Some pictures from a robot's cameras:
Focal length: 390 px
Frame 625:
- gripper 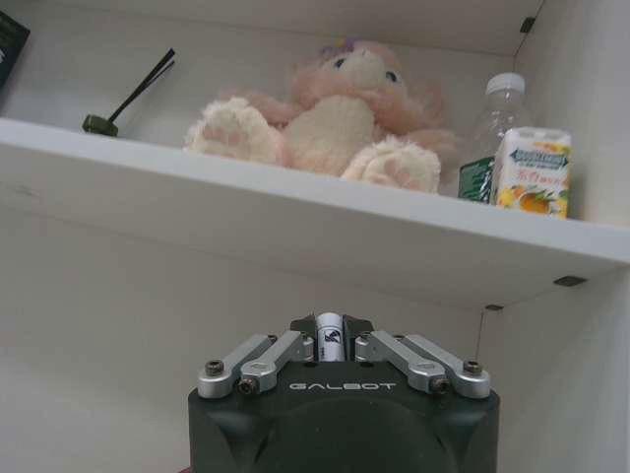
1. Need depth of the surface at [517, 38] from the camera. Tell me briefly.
Roughly 44.4 cm.
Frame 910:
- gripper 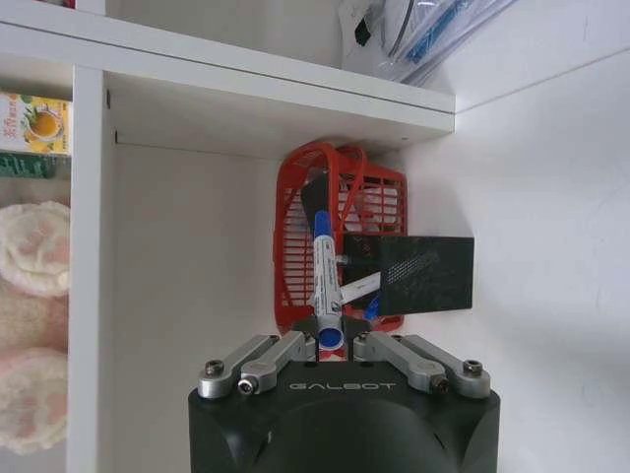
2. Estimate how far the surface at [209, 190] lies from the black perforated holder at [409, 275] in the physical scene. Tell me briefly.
Around 31.2 cm, point to point.
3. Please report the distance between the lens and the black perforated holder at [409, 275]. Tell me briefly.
The black perforated holder at [409, 275] sits about 34.9 cm away.
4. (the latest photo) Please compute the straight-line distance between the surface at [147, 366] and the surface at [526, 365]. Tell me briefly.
The distance is about 44.0 cm.
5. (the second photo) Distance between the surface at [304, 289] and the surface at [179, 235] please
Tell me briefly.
The distance is about 19.5 cm.
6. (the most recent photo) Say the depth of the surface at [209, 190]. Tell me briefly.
Looks like 53.5 cm.
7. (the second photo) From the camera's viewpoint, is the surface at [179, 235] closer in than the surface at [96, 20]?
No
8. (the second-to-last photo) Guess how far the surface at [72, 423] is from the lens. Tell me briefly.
41.8 cm.
